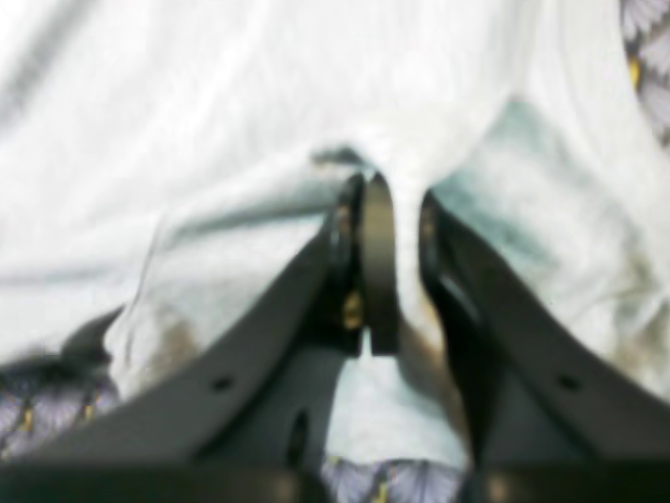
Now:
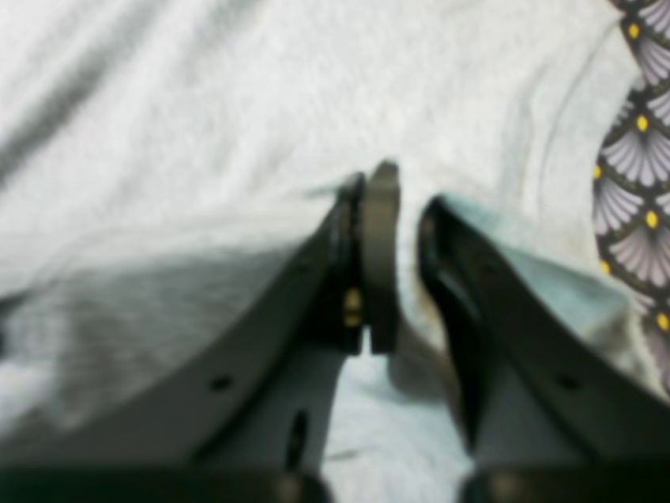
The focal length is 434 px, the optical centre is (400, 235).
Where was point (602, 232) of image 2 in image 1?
[626, 42]
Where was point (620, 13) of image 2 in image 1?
out of view
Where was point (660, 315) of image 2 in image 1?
out of view
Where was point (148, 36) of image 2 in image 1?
out of view
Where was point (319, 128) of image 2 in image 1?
out of view
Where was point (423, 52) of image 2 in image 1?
out of view
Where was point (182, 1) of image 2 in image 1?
out of view
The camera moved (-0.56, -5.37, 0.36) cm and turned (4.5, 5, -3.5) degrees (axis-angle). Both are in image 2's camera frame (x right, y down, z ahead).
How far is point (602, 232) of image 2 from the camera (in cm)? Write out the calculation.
Match in image 1: (626, 42)
Lens distortion: small
Without the rotation = (626, 42) rotated by (-4.5, -5, 3.5) degrees = (584, 100)
Shift in y = 100 - 232 = -132 px
Pixels from centre = 100 - 235 = -135 px
Depth = (focal length × move down - pixels from centre × move ahead) / shift = (434 × (-5.37) - (-135) × 0.36) / (-132) = (-2330.58 - (-48.6)) / (-132) = -2281.98 / (-132) = 17.3 cm
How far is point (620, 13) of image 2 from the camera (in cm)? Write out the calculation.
Match in image 1: out of view, so can't triangulate
Estimated depth ≈ 17.5 cm
